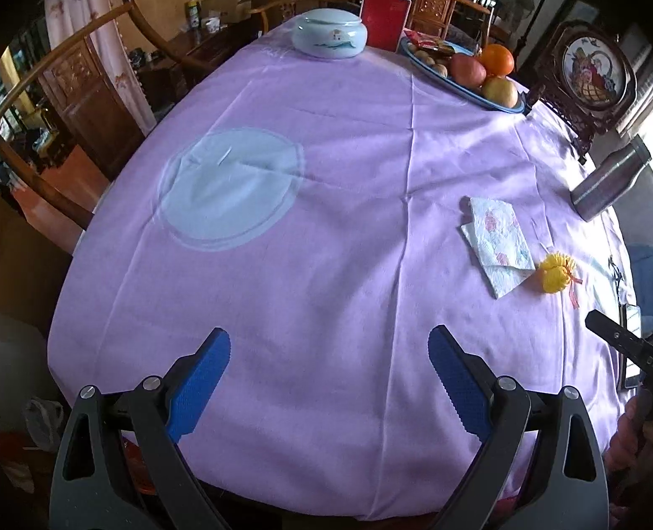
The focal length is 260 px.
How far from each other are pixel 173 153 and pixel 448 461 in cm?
41.7

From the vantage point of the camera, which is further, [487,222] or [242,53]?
[242,53]

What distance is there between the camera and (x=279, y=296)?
0.20 meters

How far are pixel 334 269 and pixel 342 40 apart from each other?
1.285 ft

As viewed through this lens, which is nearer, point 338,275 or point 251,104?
point 338,275

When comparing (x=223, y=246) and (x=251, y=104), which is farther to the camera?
(x=251, y=104)

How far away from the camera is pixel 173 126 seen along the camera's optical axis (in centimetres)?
25.4

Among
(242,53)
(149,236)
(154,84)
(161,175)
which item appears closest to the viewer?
(149,236)

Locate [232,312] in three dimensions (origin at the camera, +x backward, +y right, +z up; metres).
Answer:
(-0.190, -0.074, -0.037)

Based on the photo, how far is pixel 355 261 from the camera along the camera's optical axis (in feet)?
0.71

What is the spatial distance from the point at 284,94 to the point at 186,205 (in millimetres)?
208

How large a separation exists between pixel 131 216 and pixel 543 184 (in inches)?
22.51

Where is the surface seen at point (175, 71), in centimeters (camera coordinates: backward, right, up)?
(-102.2, -91.7, 115.7)

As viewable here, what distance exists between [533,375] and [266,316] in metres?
0.28

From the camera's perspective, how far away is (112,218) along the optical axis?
0.659 feet

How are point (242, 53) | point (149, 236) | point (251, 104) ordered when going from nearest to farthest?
point (149, 236), point (251, 104), point (242, 53)

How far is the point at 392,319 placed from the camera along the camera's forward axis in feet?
0.66

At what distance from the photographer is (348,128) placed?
0.909ft

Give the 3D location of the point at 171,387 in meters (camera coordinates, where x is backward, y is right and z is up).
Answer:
(-0.066, -0.050, -0.040)

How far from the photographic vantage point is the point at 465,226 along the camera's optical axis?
240 mm

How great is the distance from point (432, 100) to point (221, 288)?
0.41 m

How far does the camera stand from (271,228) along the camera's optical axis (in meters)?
0.22

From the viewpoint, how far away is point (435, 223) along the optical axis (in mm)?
238
